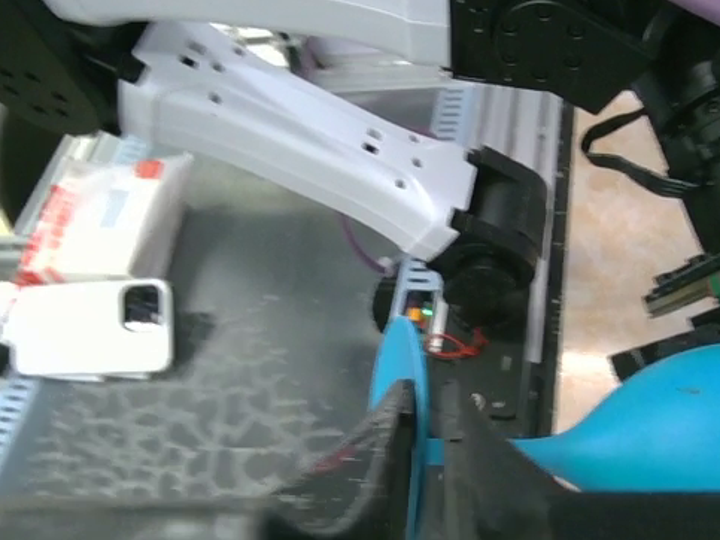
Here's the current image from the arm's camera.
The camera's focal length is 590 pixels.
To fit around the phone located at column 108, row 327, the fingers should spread 8.7 cm.
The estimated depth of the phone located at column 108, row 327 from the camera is 52.7 cm.
